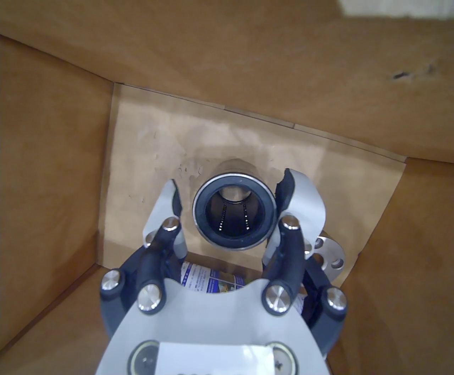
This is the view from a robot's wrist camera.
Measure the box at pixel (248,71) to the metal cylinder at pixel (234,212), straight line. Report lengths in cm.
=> 9.2 centimetres.
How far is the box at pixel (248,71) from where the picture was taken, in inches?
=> 2.6 inches.
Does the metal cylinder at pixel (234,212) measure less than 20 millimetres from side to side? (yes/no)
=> No.
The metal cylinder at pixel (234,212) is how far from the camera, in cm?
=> 12.8 centimetres.
